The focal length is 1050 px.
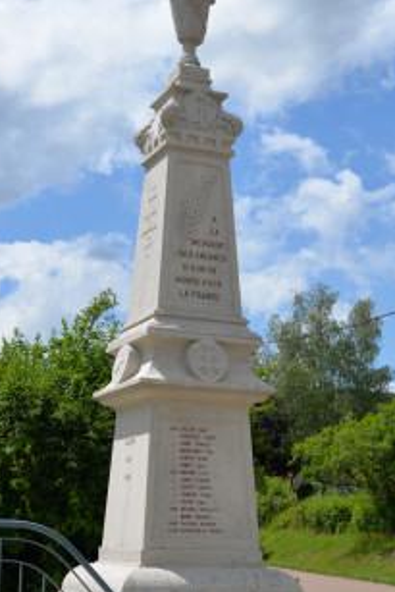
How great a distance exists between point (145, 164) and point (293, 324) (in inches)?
1901

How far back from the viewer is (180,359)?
10.6 meters

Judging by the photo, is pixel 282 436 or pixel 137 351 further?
pixel 282 436

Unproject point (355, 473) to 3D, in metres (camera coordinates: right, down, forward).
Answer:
(5.20, 5.84, 34.51)

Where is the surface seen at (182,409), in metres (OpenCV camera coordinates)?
(-0.15, 1.14, 10.46)

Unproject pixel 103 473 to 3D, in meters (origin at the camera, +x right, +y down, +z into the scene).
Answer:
(-1.35, 2.53, 14.96)

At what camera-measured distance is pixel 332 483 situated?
4368 centimetres

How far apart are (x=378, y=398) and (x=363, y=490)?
893 inches

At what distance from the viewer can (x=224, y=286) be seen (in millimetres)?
11088

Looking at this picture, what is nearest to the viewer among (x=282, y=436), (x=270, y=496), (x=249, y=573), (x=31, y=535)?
(x=249, y=573)

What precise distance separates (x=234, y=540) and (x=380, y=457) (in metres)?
23.8

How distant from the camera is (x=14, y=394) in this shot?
49.3 feet

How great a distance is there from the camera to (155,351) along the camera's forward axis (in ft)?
34.5

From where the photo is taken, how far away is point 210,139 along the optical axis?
1138 cm

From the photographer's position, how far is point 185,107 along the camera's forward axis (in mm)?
11428

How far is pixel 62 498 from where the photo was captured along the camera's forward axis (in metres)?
14.8

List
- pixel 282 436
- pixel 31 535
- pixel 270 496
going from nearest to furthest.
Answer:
pixel 31 535, pixel 270 496, pixel 282 436

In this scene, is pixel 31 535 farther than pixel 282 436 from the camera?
No

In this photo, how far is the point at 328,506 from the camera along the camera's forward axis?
3706cm

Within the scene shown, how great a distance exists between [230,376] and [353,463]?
2442 centimetres

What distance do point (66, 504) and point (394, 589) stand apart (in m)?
13.3

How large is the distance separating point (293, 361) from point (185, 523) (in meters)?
48.4
